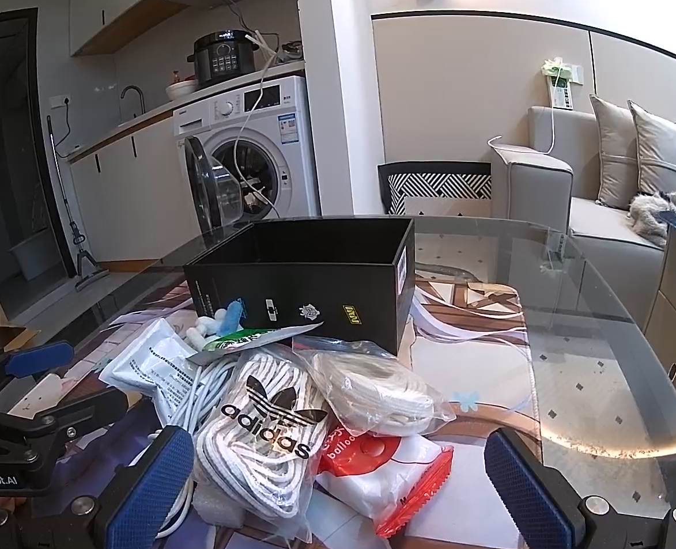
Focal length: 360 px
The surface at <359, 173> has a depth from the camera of 132 centimeters.
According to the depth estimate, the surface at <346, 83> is 114 centimeters from the camera.
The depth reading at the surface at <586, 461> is 14 centimeters.
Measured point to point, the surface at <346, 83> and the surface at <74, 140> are 192 centimeters apart.
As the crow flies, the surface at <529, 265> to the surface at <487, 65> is 137 centimeters.
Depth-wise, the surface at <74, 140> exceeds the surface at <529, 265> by 137 centimeters.
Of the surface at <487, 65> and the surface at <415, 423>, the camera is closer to the surface at <415, 423>.
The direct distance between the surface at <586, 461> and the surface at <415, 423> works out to 11 centimeters.
